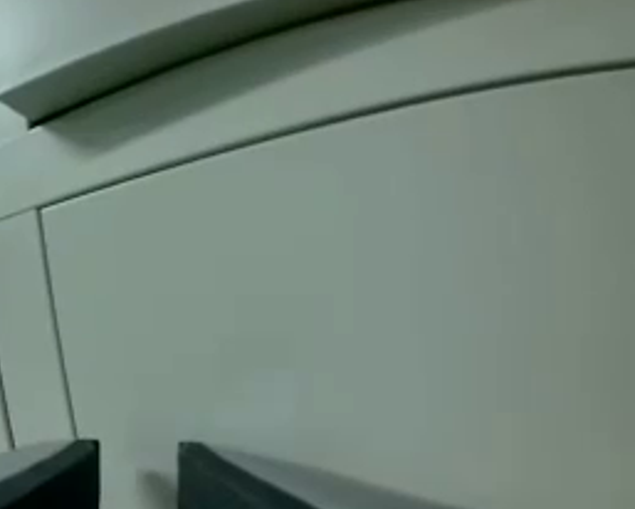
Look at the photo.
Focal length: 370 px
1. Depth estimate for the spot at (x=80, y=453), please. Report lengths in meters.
About 0.079 m.
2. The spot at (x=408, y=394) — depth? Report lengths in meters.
About 0.104 m.
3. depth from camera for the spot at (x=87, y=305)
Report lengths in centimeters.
About 10.0 cm.
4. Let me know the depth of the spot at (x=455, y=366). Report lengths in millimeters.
About 105 mm.
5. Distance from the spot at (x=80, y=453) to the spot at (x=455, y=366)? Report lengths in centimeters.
About 10.3 cm.
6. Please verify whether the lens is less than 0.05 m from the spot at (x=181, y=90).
No.
